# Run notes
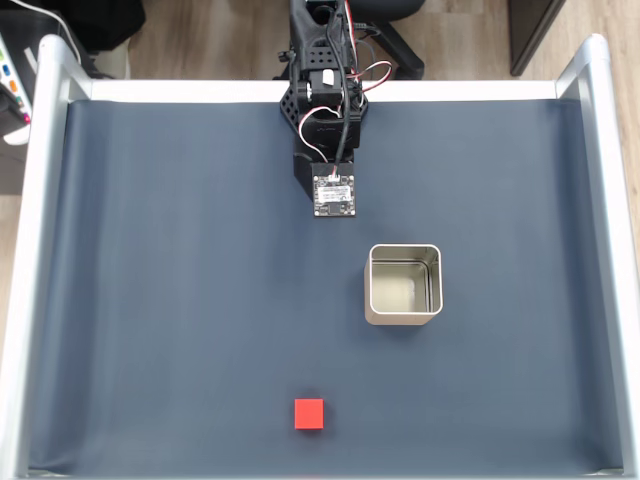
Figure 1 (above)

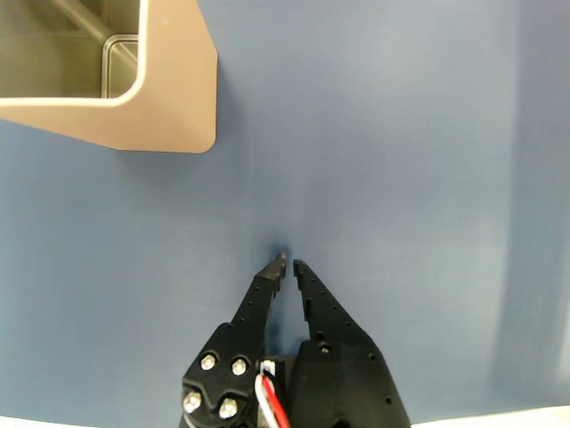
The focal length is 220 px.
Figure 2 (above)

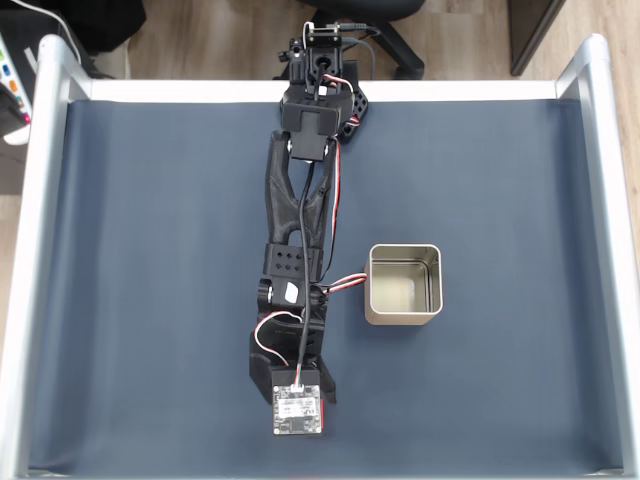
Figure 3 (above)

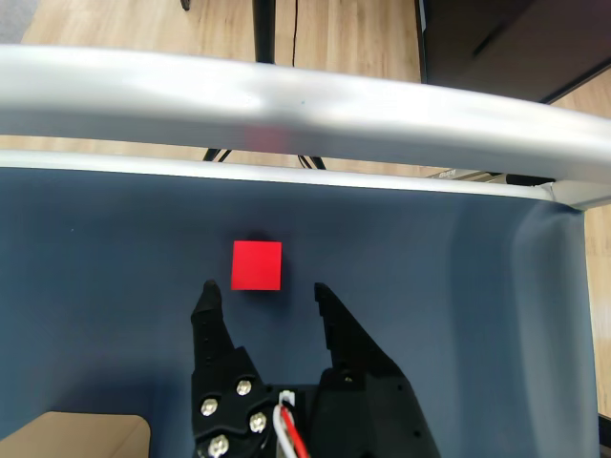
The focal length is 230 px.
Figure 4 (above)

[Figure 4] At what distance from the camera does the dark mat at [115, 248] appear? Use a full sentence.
Along the camera's viewing axis, the dark mat at [115, 248] is 170 mm out.
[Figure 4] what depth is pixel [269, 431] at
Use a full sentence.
The range from the camera to pixel [269, 431] is 69 mm.
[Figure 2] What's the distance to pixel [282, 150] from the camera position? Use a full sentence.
Seen from the camera, pixel [282, 150] lies at a depth of 155 mm.
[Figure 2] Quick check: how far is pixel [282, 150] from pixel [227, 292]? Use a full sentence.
Pixel [282, 150] and pixel [227, 292] sit about 110 mm from each other.
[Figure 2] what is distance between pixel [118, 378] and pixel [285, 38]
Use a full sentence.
The estimated distance from pixel [285, 38] to pixel [118, 378] is 275 mm.
